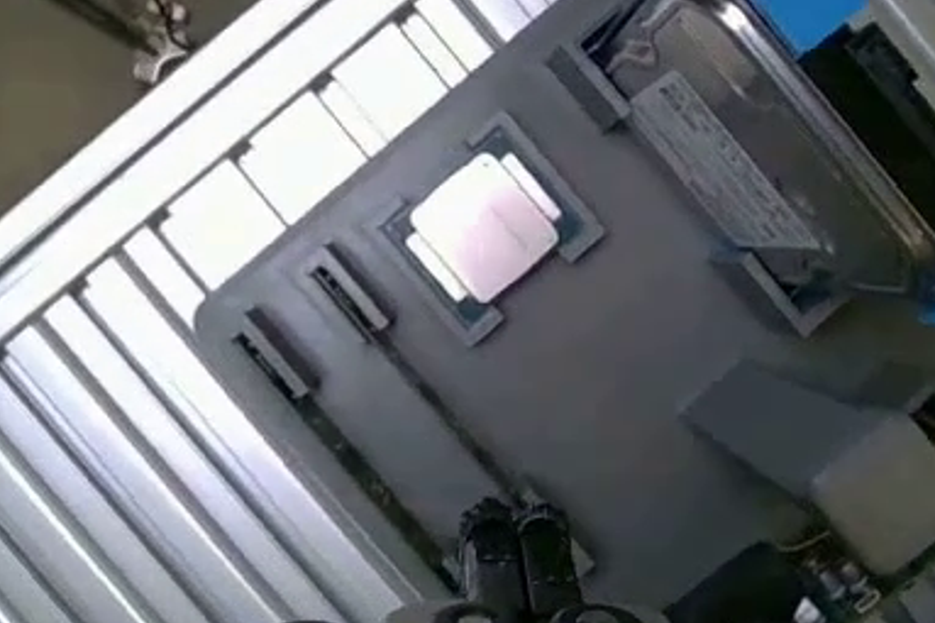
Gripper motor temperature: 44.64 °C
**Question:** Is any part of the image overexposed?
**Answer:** Yes, parts of the silvery grooved surface and the small squarish piece on the tray are washed out to near white.

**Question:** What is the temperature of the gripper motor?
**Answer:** The gripper motor temperature is 44.64 °C.

**Question:** What would you say the width of the loose processor at 489,228 is?
**Answer:** 4.4 cm

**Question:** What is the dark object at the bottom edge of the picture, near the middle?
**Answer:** It is the pair of black fingers of the gripper.

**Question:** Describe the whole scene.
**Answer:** A gripper camera looks down on a grey tray with raised holders, resting on a silvery surface with long grooves. A small, bright, squarish piece sits between two of the holders, and a shiny metal object with a label is at the top right. Black gripper fingers show at the bottom.

